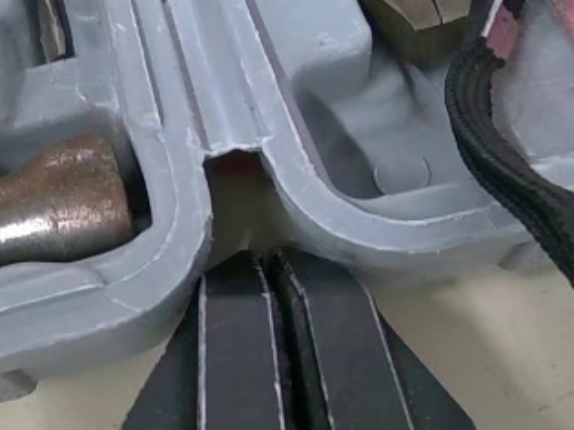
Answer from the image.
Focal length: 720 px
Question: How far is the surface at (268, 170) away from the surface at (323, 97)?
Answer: 21 mm

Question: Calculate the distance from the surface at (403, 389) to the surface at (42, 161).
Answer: 52 mm

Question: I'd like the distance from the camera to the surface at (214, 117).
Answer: 95 mm

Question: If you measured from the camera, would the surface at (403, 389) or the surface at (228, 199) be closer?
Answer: the surface at (403, 389)

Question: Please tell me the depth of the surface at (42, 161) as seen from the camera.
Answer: 89 mm

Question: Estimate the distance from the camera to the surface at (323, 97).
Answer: 105 mm

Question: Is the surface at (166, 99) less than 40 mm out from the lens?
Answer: no

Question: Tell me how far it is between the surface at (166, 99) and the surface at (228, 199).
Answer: 16 mm

